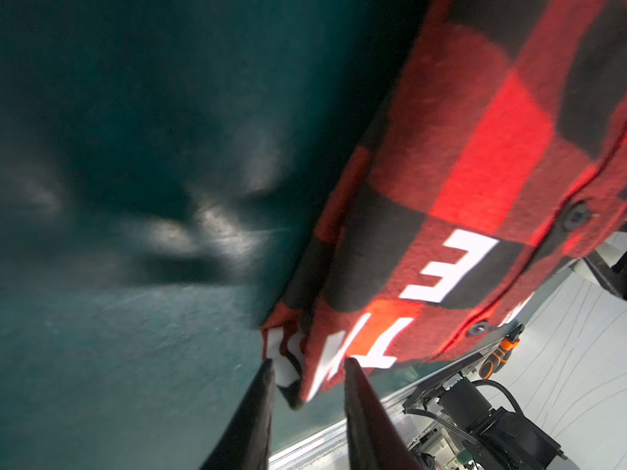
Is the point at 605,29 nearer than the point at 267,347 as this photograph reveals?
Yes

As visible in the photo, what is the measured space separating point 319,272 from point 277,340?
1.65 inches

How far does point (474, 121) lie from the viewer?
66mm

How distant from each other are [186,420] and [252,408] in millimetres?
102

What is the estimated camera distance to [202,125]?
0.068m

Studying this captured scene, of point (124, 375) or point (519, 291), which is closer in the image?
point (124, 375)

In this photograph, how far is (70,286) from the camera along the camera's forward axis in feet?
0.246

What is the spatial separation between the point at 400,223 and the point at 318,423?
0.831 feet

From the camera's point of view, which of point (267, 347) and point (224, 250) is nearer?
point (224, 250)

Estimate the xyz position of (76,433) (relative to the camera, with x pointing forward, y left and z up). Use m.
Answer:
(0.109, 0.098, -0.077)

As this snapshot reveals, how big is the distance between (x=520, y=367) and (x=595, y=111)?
737 mm

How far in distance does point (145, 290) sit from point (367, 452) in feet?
0.259

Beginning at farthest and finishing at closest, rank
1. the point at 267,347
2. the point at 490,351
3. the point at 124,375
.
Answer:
the point at 490,351, the point at 267,347, the point at 124,375

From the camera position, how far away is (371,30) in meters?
0.075

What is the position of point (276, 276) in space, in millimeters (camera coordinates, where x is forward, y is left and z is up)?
(114, 16, -17)

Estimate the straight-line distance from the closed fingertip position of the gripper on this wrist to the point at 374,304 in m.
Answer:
0.035

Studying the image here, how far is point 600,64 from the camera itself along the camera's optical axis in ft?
0.237

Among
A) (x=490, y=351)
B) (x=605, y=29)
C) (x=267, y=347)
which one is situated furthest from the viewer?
(x=490, y=351)

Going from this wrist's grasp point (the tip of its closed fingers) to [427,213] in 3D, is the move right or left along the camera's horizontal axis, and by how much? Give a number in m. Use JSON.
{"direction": "right", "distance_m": 0.037}

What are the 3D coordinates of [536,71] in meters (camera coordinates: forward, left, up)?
(0.065, -0.055, 0.038)

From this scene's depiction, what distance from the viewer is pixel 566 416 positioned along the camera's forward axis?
22.16 inches

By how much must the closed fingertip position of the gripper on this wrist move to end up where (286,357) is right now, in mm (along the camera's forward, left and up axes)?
(25, 11, -3)

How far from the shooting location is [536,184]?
93 millimetres

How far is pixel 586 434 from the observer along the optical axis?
54.2cm

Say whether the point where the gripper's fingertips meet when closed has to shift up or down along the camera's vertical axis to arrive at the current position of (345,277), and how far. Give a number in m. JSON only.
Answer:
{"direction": "up", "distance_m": 0.036}

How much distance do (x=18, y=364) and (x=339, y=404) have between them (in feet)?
0.799

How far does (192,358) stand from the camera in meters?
0.118
